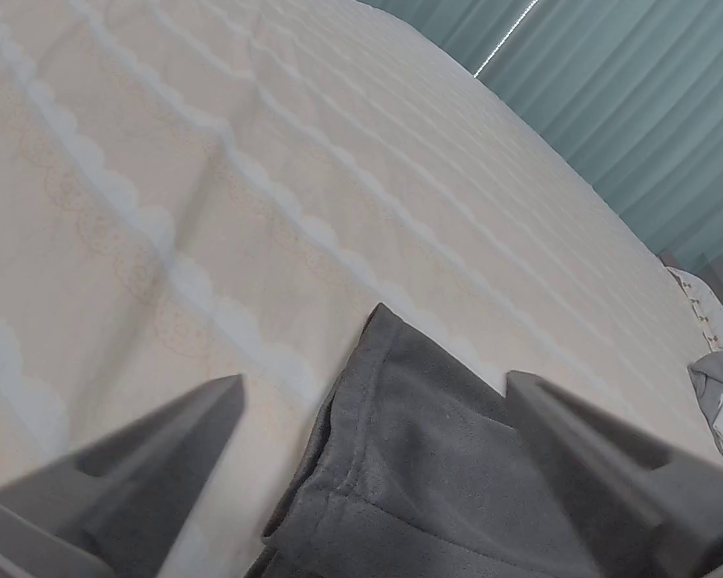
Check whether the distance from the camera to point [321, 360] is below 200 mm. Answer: Yes.
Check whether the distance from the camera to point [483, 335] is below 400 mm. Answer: Yes.
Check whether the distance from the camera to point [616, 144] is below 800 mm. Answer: No.
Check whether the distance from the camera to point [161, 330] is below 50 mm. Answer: No.
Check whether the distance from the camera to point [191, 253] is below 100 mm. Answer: No.
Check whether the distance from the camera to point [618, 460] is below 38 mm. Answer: No.
